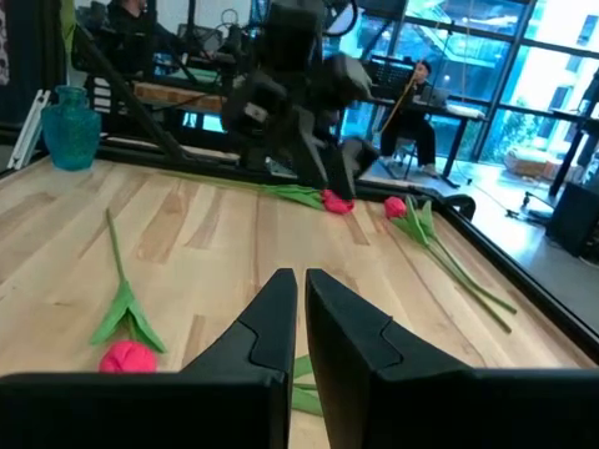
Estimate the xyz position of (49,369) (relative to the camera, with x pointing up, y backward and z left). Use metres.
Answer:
(-0.104, -0.276, 0.179)

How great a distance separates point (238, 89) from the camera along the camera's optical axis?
1.168 feet

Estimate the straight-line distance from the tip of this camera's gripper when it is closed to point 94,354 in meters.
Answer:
0.260

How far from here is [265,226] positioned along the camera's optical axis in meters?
0.579

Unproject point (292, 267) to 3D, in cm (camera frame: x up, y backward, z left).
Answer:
(-5.1, -48.3, 0.9)

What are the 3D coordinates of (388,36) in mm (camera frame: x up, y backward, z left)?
(1694, -3716, -799)

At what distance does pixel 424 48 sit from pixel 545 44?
107.5 centimetres

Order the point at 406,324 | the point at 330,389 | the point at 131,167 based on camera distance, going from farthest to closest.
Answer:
the point at 131,167, the point at 406,324, the point at 330,389

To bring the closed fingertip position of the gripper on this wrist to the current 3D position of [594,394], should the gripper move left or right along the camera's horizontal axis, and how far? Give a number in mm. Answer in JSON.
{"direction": "right", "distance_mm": 24}

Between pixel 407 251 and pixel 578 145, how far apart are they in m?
3.761

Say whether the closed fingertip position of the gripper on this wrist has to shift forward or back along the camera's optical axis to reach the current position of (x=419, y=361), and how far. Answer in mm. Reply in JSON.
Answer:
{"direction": "back", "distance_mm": 47}

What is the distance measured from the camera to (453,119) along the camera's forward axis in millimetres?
3763

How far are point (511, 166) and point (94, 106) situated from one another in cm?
418.4

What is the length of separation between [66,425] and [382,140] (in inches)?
149.75

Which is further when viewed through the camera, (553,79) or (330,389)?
(553,79)

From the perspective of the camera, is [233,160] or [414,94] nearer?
[233,160]

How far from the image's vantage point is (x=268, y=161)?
0.768 metres

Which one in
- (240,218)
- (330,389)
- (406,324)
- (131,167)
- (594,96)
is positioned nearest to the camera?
(330,389)

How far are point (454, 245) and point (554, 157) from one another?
4027 millimetres

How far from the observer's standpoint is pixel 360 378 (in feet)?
0.218

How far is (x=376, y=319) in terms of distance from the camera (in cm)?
7.6

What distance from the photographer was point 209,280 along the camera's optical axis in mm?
423

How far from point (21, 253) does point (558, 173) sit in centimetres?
415.3

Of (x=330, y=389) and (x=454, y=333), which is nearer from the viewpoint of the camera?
(x=330, y=389)

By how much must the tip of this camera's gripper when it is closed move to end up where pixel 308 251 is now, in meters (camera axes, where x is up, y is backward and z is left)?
(-0.016, -0.421, -0.009)

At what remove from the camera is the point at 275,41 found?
1.353ft

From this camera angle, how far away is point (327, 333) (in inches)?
3.27
